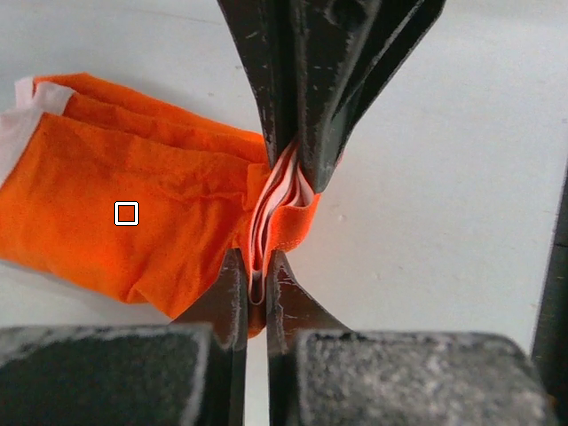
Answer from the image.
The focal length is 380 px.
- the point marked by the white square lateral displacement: Left: 6.6 centimetres
